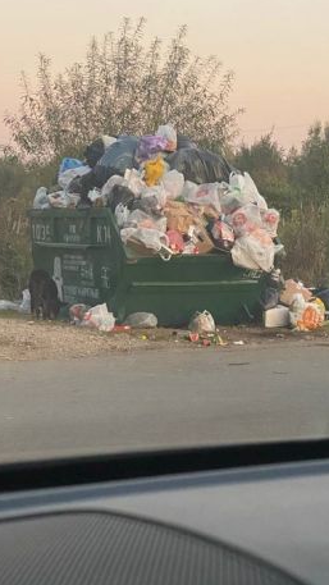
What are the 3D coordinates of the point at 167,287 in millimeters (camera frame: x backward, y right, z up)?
(-11814, 30, 59)

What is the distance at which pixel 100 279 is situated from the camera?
39.8 ft

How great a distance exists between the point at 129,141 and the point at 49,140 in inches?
392

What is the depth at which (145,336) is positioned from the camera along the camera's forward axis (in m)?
11.4

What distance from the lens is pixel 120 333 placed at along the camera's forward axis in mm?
11485

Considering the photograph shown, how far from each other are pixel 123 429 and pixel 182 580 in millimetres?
4443

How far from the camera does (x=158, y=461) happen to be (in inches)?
112

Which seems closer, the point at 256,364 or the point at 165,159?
the point at 256,364

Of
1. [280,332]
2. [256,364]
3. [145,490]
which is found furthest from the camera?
[280,332]

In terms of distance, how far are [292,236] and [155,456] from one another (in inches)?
551

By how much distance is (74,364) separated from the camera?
31.1ft

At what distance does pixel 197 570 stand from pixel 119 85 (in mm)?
21291

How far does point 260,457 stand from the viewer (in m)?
2.92

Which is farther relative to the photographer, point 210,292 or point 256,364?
point 210,292

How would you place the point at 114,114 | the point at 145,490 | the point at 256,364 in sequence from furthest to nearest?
the point at 114,114 → the point at 256,364 → the point at 145,490

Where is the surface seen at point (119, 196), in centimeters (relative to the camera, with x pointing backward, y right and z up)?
(-1226, -54, 115)

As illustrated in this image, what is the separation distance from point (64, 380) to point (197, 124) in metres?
15.3

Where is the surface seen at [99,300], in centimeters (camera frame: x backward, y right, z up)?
(-1213, -77, -9)

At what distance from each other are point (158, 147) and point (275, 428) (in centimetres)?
788

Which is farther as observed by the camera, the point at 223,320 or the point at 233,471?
the point at 223,320

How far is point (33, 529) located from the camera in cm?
213

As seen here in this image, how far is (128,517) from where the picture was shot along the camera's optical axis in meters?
2.20

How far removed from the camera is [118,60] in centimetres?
2265
